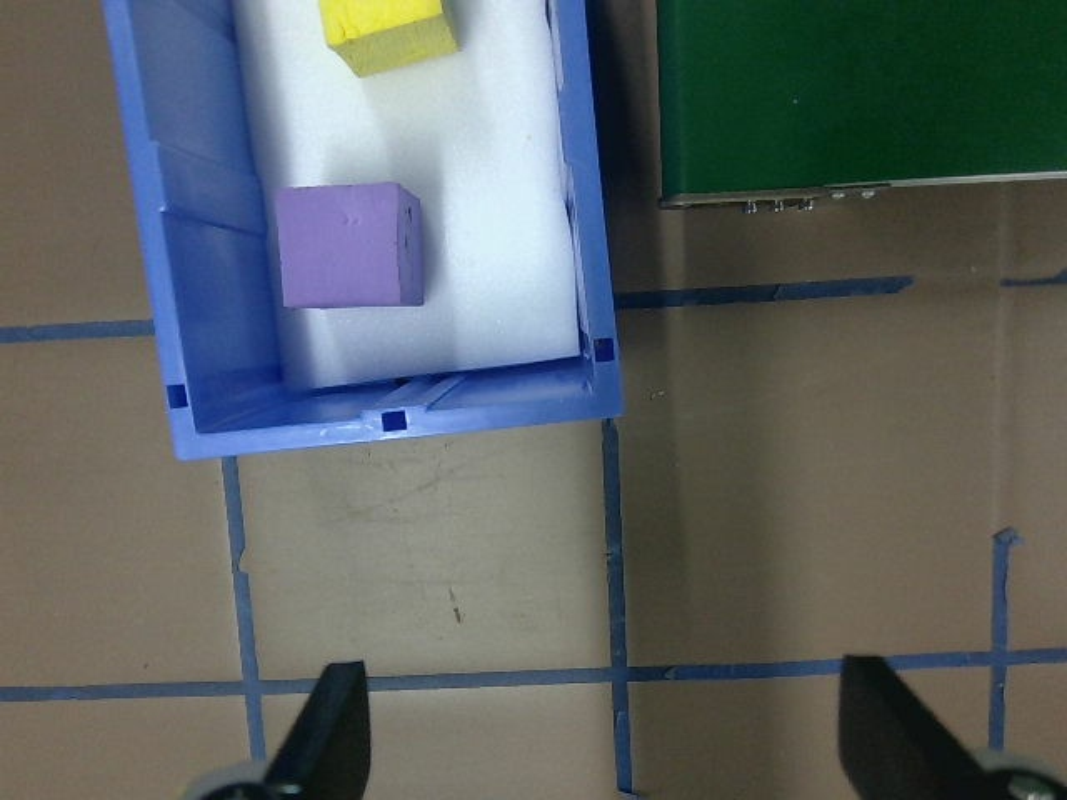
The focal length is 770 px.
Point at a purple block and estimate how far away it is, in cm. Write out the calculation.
Position in the image: (350, 240)
Edge pixels: (280, 248), (420, 243)
Size in the image = √((420 - 280)² + (248 - 243)²) = 140 px
Physical size ≈ 7.2 cm
Distance = focal length × physical size / size in the image = 770 × 7.2 / 140 = 39.6 cm
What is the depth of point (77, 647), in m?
0.514
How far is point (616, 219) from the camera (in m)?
0.462
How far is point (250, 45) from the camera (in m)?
0.422
